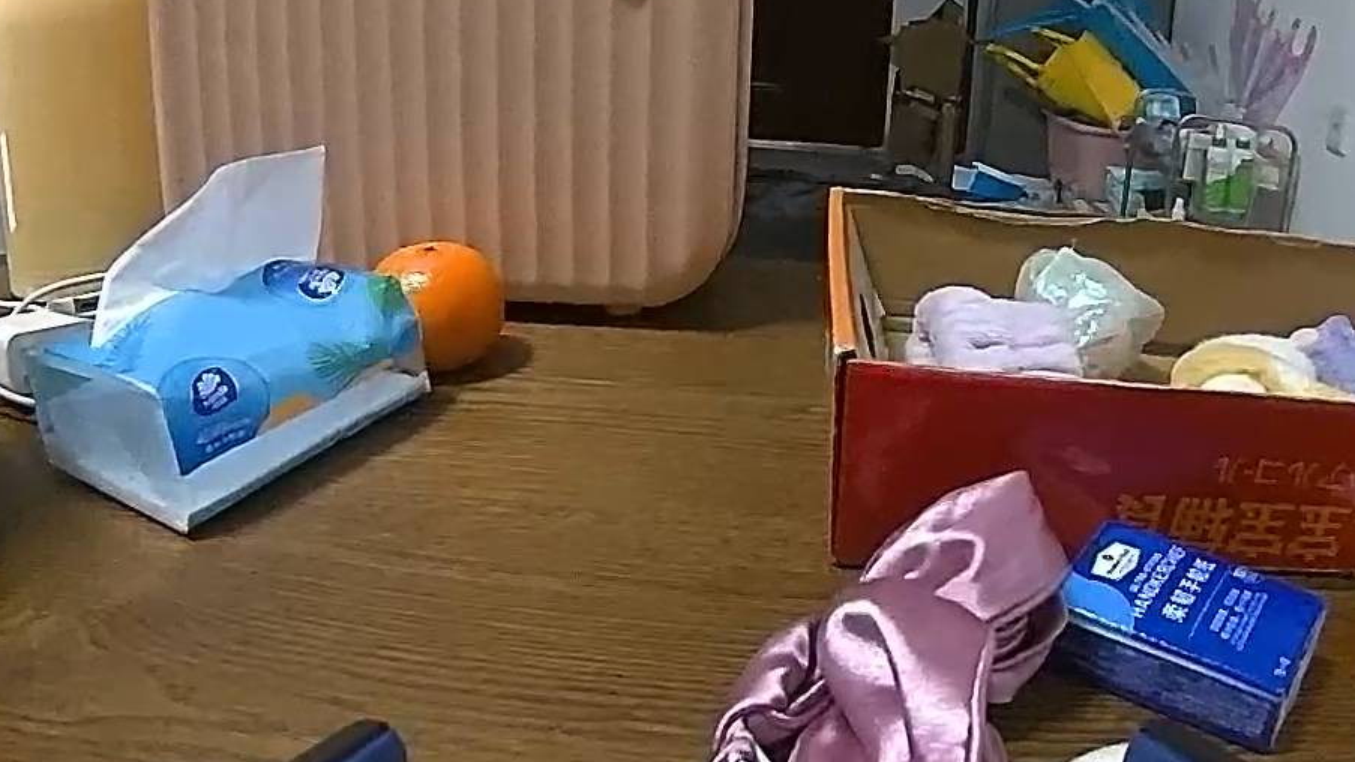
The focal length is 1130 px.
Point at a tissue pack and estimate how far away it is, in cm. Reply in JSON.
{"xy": [219, 392], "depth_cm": 34.5}
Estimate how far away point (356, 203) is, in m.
0.515
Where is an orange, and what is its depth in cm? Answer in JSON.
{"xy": [453, 290], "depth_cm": 46.5}
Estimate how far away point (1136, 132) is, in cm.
216.1
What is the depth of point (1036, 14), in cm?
278.8
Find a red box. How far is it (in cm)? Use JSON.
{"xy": [1286, 486], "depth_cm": 33.1}
